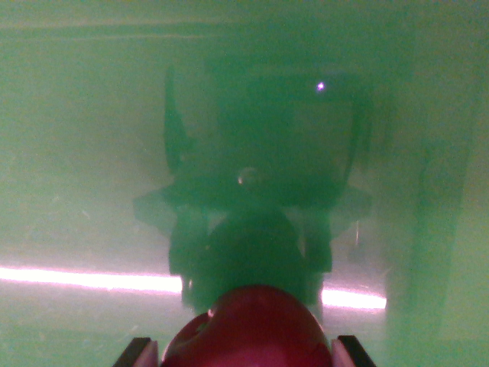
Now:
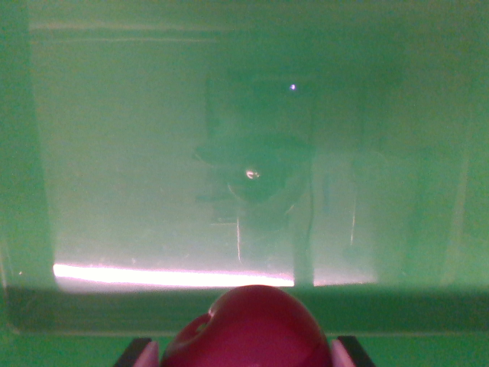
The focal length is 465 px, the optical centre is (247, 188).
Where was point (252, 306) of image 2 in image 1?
moved
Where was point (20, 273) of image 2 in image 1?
out of view
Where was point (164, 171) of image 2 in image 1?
[88, 179]
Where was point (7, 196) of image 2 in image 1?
out of view
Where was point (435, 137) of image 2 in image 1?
out of view
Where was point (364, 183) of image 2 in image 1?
[449, 201]
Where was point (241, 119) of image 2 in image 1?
[227, 83]
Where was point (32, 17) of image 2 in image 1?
out of view
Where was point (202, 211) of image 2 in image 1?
[157, 249]
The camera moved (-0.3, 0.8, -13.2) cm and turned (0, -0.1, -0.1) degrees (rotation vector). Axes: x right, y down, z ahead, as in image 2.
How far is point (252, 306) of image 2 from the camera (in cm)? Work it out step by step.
Same point in image 1: it moved, so can't triangulate
Depth ≈ 13.5 cm
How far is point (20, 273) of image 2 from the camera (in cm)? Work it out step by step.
Same point in image 1: out of view, so can't triangulate
Depth ≈ 31.5 cm
